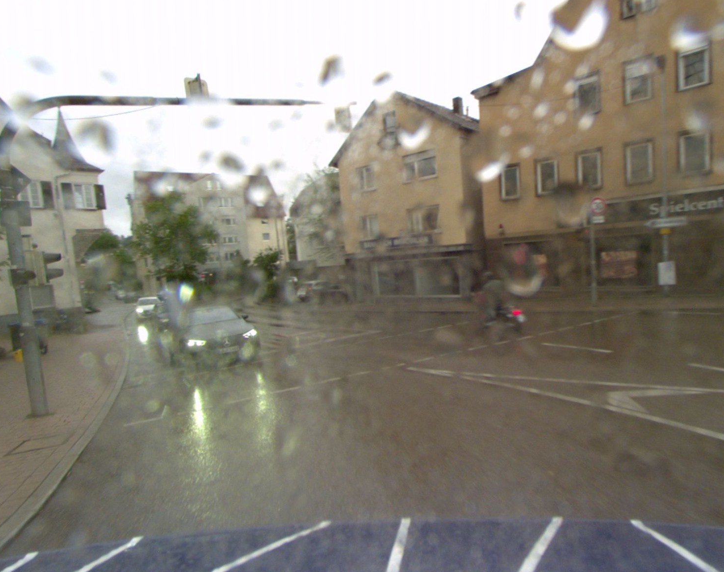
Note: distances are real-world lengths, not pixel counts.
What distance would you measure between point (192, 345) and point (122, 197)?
6667cm

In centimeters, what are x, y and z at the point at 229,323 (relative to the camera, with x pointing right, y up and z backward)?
(-363, -105, -1297)

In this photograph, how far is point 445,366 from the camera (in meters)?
8.53

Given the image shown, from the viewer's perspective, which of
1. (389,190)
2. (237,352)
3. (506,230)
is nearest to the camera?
(237,352)

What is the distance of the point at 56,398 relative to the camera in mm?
10289

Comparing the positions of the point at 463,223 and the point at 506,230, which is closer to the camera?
the point at 506,230

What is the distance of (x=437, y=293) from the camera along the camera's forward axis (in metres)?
25.2

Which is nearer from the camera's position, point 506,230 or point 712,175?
point 712,175

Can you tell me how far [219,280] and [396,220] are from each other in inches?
2073

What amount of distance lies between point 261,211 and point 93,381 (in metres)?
64.5

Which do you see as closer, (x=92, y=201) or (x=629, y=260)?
(x=629, y=260)

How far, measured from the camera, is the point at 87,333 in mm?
26065

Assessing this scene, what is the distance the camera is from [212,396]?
8736 millimetres

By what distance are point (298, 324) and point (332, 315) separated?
2.48 metres

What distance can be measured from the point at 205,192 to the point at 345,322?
54904 mm

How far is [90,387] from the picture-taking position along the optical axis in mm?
11324

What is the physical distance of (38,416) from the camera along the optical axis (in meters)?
7.92

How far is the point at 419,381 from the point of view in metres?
7.56

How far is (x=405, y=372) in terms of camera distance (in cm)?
844

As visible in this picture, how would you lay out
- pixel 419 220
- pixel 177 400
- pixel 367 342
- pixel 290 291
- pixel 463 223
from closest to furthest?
pixel 177 400 → pixel 367 342 → pixel 463 223 → pixel 419 220 → pixel 290 291

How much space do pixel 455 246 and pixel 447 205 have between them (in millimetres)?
2327

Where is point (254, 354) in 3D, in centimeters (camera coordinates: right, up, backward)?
(-273, -179, -1202)

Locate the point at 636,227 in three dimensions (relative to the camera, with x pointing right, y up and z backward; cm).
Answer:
(1022, 217, -1571)
